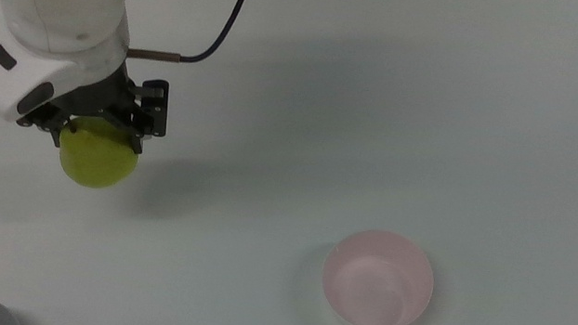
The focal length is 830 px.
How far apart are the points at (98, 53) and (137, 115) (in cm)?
16.6
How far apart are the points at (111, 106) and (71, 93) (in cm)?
6.9
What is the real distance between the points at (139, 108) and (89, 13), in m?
0.20
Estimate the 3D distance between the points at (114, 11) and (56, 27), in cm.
4.6
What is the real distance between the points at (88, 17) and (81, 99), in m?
0.11
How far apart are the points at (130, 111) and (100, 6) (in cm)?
18.8
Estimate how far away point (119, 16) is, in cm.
61.5
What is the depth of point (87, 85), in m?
0.66
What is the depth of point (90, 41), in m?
0.60
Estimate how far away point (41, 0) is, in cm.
54.6
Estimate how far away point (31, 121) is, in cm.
76.4
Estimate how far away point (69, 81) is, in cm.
63.0
